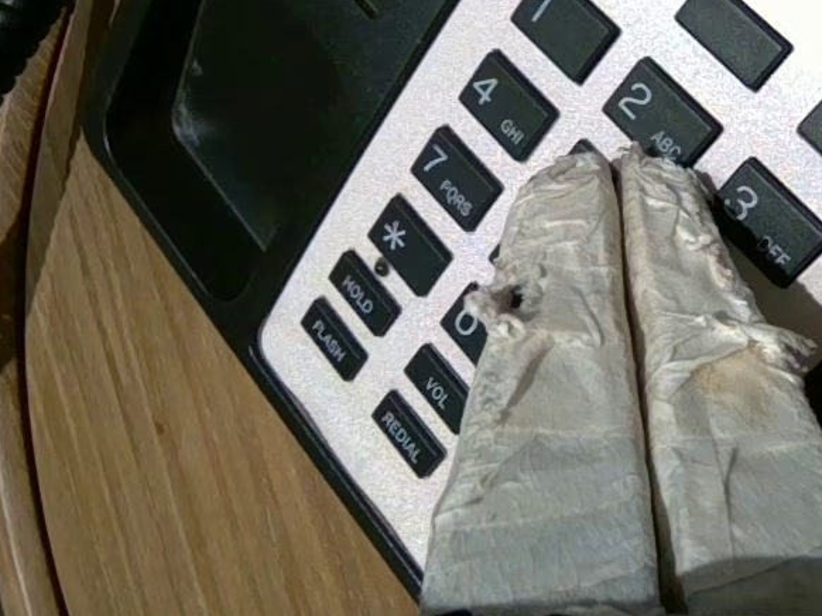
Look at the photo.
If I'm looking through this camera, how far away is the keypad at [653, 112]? 0.122 m.
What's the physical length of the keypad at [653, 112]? 0.015 m.
